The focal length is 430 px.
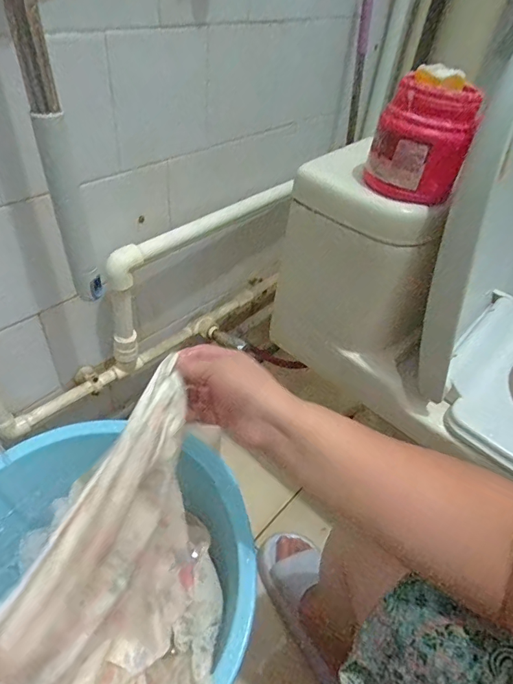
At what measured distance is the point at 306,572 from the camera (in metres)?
0.73

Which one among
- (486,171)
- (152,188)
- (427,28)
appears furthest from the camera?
(427,28)

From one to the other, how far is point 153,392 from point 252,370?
0.297 feet

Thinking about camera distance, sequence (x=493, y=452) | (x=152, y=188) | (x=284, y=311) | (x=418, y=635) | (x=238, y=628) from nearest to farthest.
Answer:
(x=418, y=635)
(x=238, y=628)
(x=493, y=452)
(x=152, y=188)
(x=284, y=311)

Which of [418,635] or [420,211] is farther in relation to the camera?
[420,211]

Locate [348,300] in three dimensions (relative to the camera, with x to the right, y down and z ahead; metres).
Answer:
(0.122, -0.055, 0.573)

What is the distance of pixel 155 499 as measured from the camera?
1.301 feet

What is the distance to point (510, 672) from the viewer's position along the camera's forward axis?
1.011ft

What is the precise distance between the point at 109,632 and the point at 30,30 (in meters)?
0.56

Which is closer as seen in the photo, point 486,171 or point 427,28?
point 486,171

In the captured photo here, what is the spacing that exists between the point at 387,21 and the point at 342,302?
62.2cm

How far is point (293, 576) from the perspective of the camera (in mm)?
735

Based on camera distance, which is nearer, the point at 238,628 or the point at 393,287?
the point at 238,628

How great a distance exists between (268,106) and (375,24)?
25.8 centimetres

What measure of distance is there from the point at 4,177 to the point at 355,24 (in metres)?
0.63

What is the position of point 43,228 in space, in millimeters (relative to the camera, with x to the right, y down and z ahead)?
(-255, -135, 514)

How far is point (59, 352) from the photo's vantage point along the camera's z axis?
2.084ft

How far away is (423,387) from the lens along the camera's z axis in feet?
1.88

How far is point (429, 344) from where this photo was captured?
54.2 centimetres

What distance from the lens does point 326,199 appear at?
51.5 centimetres

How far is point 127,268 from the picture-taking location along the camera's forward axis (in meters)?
0.58

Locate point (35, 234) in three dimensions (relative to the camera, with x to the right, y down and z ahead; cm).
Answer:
(-26.6, -12.9, 51.7)

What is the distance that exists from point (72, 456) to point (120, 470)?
21.4 cm
